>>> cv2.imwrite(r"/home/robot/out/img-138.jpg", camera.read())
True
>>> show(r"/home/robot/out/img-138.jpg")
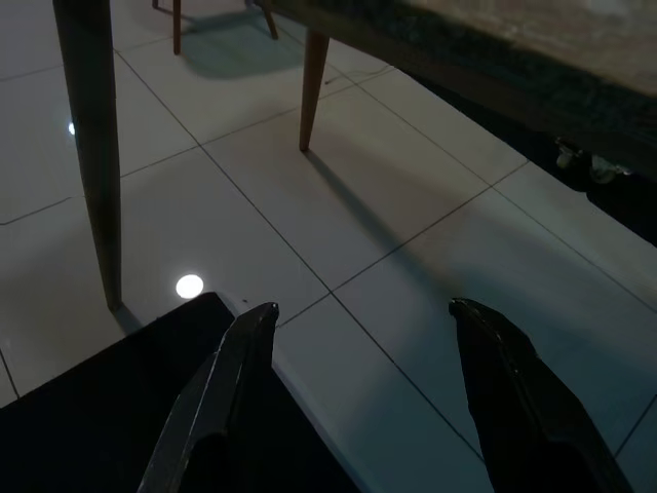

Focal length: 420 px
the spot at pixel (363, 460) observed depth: 26.8in
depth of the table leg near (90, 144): 18.7in
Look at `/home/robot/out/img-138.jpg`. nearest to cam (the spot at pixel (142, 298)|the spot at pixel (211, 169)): The spot at pixel (142, 298)
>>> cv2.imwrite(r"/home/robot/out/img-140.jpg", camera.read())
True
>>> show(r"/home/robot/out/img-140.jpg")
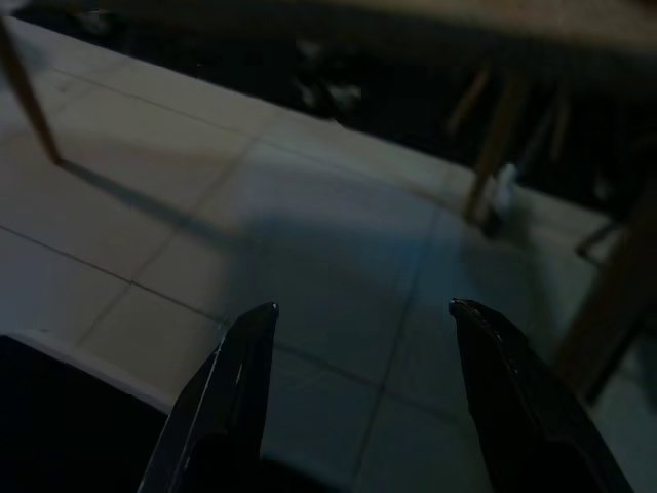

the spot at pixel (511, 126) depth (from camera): 32.4in
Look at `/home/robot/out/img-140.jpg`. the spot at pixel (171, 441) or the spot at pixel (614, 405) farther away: The spot at pixel (614, 405)
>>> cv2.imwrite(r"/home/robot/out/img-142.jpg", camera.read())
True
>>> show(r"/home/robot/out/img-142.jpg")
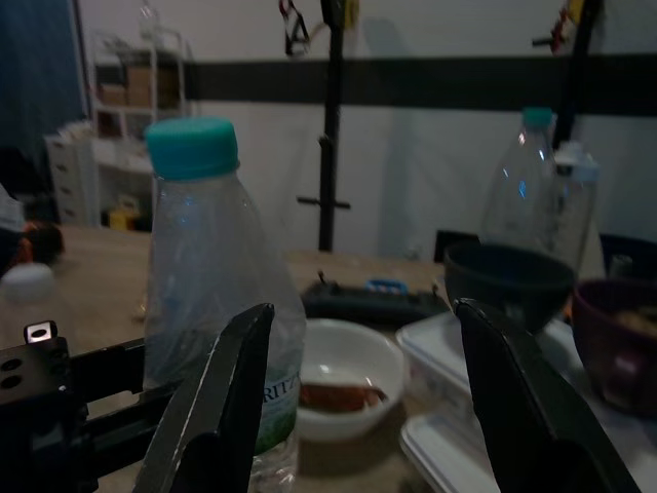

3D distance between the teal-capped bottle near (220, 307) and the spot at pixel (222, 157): 2.2in
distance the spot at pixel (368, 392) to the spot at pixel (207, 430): 13.0in
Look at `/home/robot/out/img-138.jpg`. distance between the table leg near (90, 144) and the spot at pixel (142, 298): 16.0in
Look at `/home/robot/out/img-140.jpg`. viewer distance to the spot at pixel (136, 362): 29.7in
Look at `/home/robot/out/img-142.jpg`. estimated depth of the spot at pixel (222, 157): 6.0in
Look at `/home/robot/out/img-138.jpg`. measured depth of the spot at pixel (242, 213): 37.5in
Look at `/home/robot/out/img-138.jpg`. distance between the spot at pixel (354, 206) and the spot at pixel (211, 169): 14.2in
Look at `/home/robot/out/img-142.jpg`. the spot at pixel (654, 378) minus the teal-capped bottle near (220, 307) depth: 2.7in
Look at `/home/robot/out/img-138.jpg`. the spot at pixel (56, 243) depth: 33.7in
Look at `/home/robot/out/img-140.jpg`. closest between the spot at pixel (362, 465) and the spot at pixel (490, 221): The spot at pixel (362, 465)
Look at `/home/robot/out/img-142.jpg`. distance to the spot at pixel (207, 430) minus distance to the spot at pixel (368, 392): -12.1in
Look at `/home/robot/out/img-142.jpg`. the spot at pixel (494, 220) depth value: 19.6in
